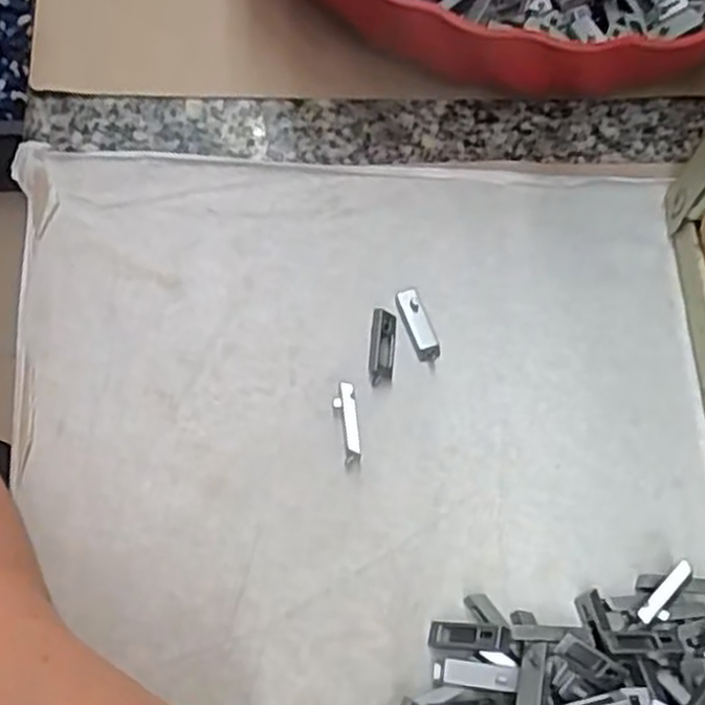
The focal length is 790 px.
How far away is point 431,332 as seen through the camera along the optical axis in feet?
0.912

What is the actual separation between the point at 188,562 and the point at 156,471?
1.22 inches

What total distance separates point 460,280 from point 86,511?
14.9 centimetres

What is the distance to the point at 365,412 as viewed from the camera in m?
0.264

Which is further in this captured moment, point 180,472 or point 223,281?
point 223,281

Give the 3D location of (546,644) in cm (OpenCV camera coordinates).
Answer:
(5.5, 8.3, 21.6)

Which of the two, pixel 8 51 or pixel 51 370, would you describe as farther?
pixel 8 51

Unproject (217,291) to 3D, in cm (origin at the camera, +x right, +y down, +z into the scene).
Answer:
(-4.7, -2.0, 28.2)

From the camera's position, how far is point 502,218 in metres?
0.299

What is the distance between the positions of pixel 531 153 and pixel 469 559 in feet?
0.513

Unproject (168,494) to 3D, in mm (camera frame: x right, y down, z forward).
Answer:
(-59, 46, 246)

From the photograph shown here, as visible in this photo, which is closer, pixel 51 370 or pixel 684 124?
pixel 51 370

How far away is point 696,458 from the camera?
265 mm

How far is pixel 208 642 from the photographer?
0.743 ft

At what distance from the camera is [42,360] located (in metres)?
0.264

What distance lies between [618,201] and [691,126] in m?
0.049

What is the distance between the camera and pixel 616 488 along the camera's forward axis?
0.258 metres

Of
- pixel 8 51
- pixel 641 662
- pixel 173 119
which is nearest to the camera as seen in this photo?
pixel 641 662

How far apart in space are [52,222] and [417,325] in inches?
5.26

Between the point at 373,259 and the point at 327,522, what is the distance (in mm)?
99

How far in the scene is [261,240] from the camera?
292 mm

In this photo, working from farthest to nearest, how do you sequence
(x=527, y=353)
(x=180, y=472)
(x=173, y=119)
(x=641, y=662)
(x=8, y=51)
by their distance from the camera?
(x=8, y=51) → (x=173, y=119) → (x=527, y=353) → (x=180, y=472) → (x=641, y=662)

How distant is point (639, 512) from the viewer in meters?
0.254
